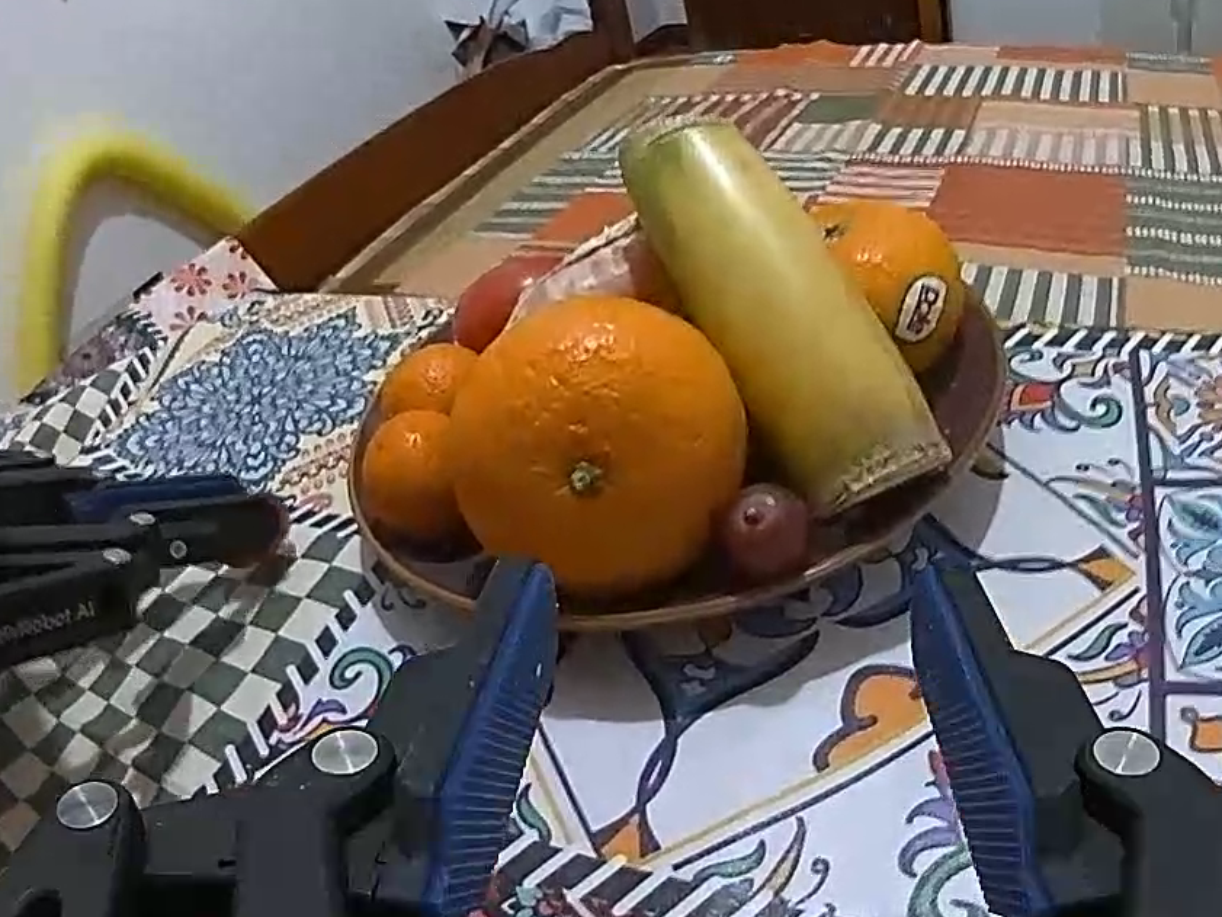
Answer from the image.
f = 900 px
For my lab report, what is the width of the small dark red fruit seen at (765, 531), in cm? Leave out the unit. 1.8
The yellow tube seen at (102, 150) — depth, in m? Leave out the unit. 1.120
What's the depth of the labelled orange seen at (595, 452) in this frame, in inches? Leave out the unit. 6.9
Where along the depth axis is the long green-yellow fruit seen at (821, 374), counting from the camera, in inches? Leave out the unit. 7.6
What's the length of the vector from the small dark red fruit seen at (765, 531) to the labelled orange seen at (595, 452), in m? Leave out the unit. 0.038
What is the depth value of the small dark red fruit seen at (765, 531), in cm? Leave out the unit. 18.0
